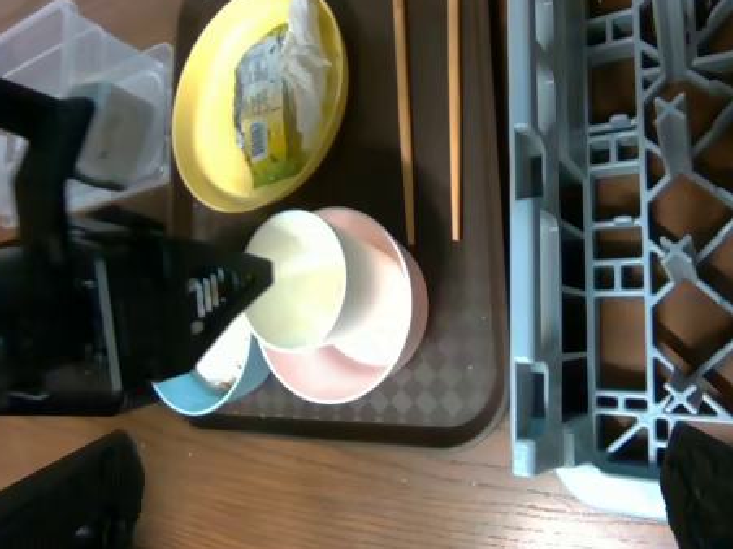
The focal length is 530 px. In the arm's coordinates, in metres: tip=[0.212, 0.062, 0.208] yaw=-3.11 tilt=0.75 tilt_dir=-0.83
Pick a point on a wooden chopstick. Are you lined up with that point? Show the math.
Wooden chopstick: at (408, 210)
Going straight down, the gripper lands at: (598, 392)
Gap right in the image ~ -0.117 m
Gap up in the image ~ 0.112 m
Image right, in the arm's axes = (cos(yaw), sin(yaw)) = (cos(-3.11), sin(-3.11)) = (-1.000, -0.032)
Image up, in the arm's axes = (-sin(yaw), cos(yaw)) = (0.032, -1.000)
Move = gap right * image right + gap up * image up = -0.117 * (-1.000, -0.032) + 0.112 * (0.032, -1.000) = (0.121, -0.108) m
New position = tip + move = (0.212, 0.062) + (0.121, -0.108) = (0.333, -0.046) m
Distance to move = sqrt(0.121**2 + (-0.108)**2) = 0.162 m
Lined up (within 0.02 m)? 0.162 >= 0.02, so no
